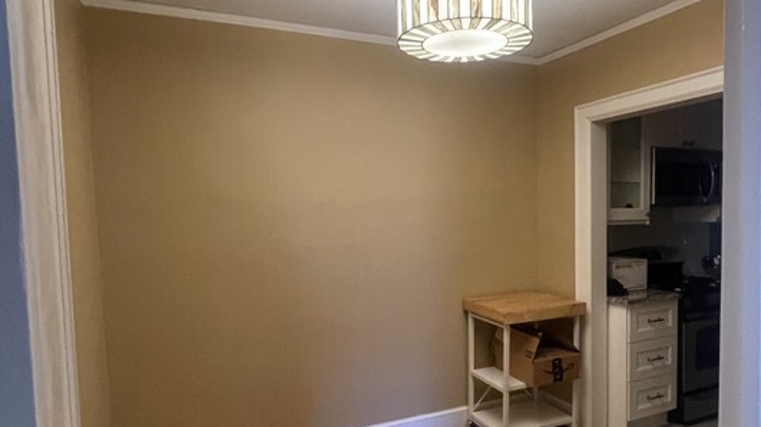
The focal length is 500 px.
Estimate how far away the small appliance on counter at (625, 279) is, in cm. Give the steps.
Endpoints: (607, 278), (648, 278)
Physical span ≈ 27.1 cm
Apparent span = 648 − 607 = 41 px
Depth = focal length × physical span / apparent span = 500 × 27.1 / 41 = 330.5 cm
